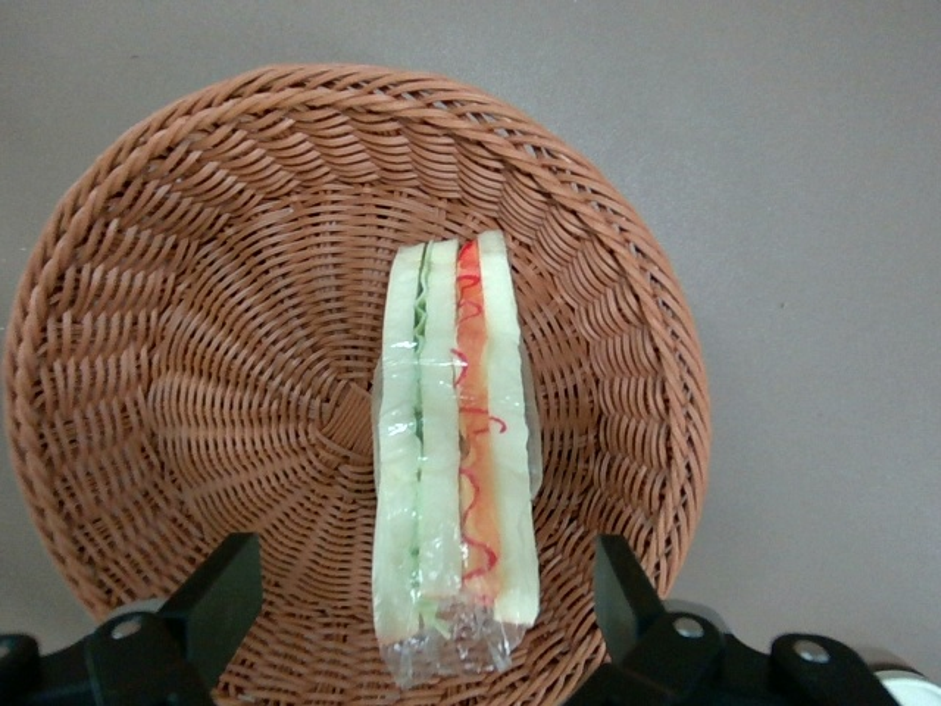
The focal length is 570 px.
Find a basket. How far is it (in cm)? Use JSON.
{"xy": [177, 337], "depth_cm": 27.0}
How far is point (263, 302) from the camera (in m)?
0.26
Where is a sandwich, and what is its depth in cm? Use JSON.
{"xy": [453, 462], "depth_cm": 18.2}
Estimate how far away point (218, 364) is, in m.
0.27
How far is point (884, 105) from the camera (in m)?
0.25
